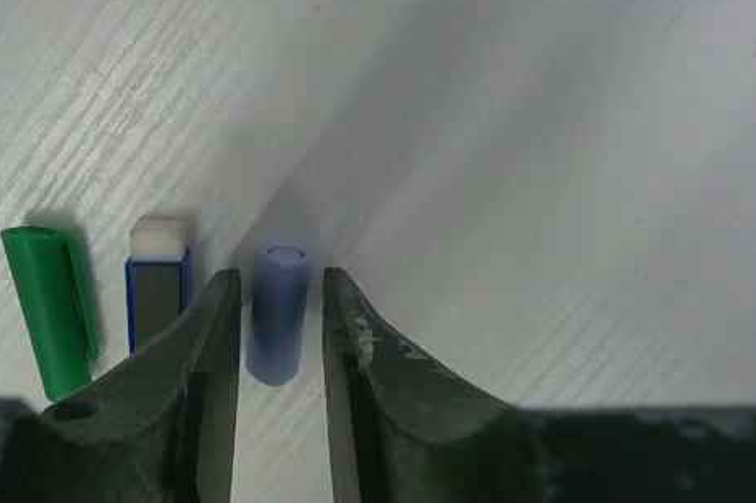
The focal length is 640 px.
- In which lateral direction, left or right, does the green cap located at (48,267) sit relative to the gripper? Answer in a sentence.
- Compared with the jaws, the green cap located at (48,267) is off to the left.
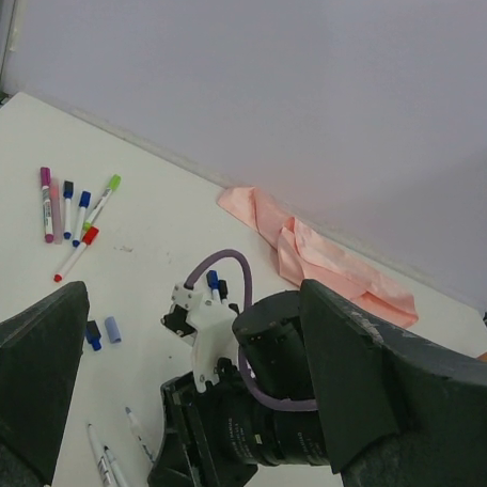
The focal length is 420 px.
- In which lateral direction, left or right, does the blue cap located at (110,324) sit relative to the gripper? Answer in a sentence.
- Compared with the jaws, the blue cap located at (110,324) is off to the left.
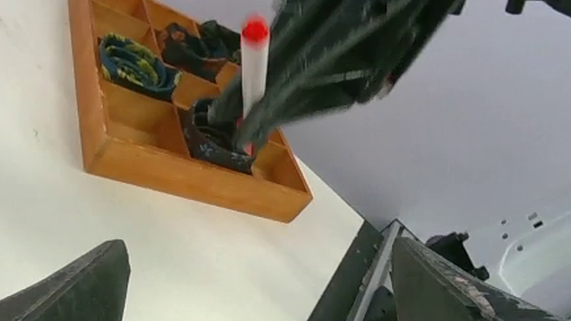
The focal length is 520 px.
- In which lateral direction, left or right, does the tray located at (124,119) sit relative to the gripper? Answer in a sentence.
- Compared with the jaws, the tray located at (124,119) is off to the left.
